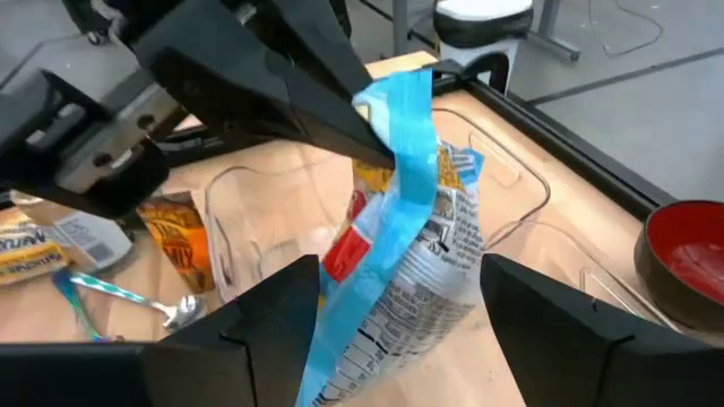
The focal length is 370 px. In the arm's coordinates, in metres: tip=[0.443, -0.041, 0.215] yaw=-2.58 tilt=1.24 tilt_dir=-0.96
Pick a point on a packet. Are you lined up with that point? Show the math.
Packet: at (421, 266)
Going straight down, the gripper lands at: (399, 267)
Gap right in the picture ≈ 0.007 m
Gap up in the picture ≈ -0.001 m
Picture right, in the arm's axes = (cos(yaw), sin(yaw)) = (cos(-2.58), sin(-2.58)) = (-0.846, -0.533)
Picture up, in the arm's axes = (-sin(yaw), cos(yaw)) = (0.533, -0.846)
Move = gap right · picture right + gap up · picture up = 0.007 · (-0.846, -0.533) + (-0.001) · (0.533, -0.846) = (-0.006, -0.003) m
New position = tip + move = (0.443, -0.041) + (-0.006, -0.003) = (0.437, -0.044) m
Distance to move = √((-0.006)² + (-0.003)²) = 0.007 m
Lined up (within 0.02 m)? 0.007 < 0.02, so yes
